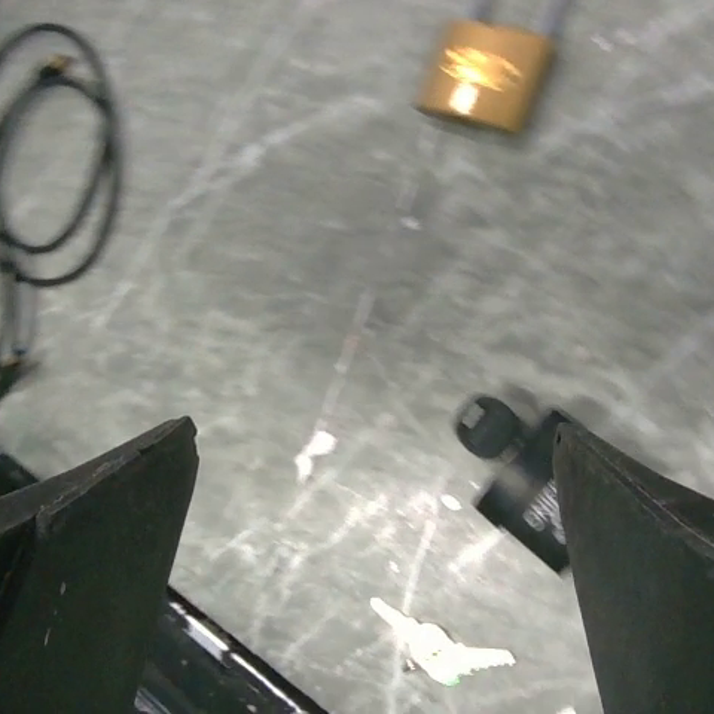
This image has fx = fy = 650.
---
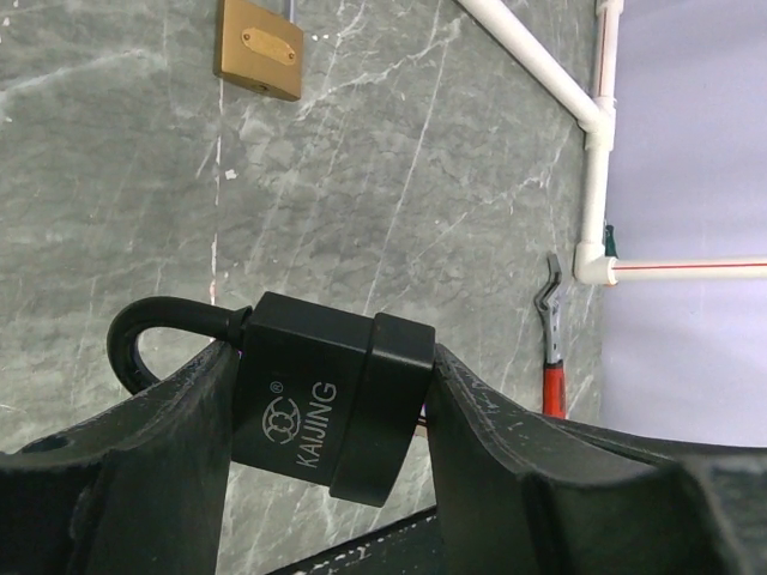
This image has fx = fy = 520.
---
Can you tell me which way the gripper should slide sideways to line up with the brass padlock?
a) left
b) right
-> a
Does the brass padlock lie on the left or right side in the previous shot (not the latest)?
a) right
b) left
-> a
